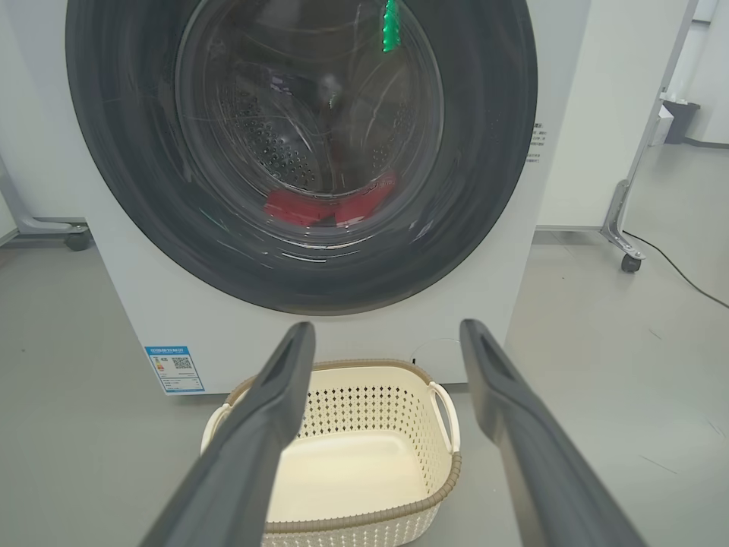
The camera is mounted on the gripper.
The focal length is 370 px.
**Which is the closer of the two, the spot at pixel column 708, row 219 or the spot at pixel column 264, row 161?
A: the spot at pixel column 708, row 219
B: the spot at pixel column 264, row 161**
B

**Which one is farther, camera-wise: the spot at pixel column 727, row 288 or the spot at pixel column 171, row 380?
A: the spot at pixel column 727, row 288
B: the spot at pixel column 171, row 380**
A

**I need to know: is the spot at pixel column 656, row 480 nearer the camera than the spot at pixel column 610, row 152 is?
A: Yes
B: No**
A

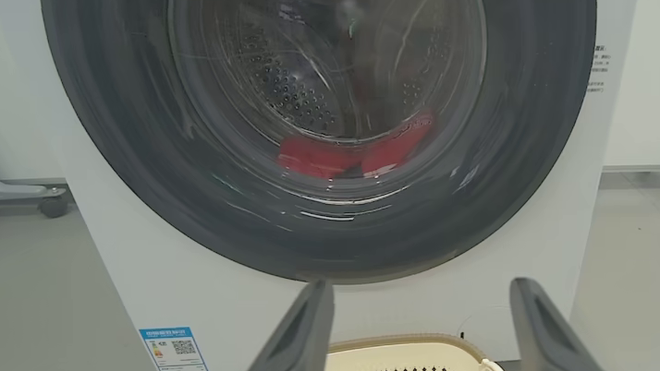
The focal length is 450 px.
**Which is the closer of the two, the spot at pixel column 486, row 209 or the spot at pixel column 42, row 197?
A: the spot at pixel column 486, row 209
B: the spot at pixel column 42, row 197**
A

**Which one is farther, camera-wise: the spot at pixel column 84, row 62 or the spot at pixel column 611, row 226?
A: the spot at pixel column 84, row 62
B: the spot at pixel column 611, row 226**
B

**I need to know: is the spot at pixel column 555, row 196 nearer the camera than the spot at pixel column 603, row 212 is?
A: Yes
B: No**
A

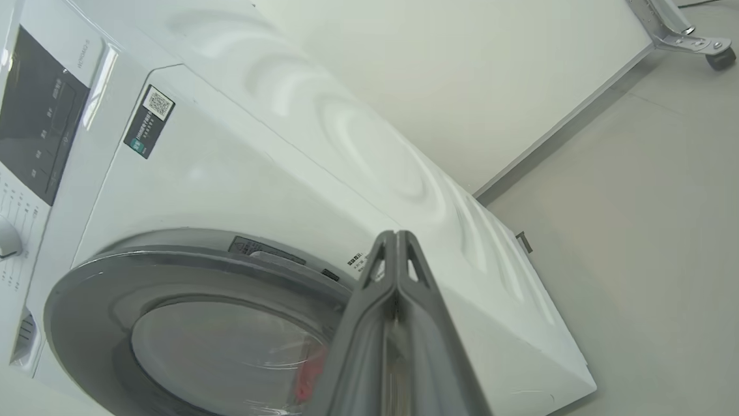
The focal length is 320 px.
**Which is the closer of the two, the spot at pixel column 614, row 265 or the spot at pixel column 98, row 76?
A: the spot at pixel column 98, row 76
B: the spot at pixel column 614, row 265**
A

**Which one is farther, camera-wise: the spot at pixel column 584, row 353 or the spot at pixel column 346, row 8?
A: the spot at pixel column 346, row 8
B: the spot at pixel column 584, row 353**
A

